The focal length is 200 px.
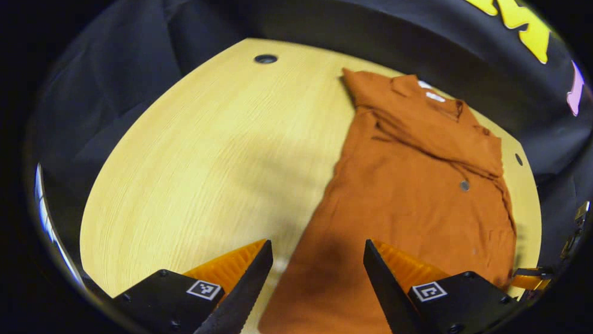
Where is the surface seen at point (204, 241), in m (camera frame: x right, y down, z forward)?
(-0.119, 0.103, 0.206)

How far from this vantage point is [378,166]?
10.25 inches

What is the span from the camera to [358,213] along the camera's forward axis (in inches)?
8.70

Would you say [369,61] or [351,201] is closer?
[351,201]

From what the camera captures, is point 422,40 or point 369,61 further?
point 369,61

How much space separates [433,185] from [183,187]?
14.62 inches

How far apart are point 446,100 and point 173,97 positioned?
65.3cm

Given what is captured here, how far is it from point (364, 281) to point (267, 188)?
177 mm

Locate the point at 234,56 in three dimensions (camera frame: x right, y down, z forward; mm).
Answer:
(-174, -324, 408)

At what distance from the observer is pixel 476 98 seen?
346mm

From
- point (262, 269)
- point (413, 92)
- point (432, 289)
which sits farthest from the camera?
point (413, 92)

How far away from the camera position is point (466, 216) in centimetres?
20.2

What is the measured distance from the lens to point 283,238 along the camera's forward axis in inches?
8.37

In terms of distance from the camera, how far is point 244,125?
298mm

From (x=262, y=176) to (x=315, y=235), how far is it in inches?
4.33

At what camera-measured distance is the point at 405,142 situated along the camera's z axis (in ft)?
0.91

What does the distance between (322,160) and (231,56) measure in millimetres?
412

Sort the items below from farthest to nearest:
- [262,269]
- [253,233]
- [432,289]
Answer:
[253,233]
[262,269]
[432,289]

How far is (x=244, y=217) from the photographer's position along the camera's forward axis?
225 mm

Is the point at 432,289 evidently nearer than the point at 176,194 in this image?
Yes

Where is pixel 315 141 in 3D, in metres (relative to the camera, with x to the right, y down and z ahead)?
(0.028, -0.043, 0.286)

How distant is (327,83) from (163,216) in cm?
39.6

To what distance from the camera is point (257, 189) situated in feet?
0.80
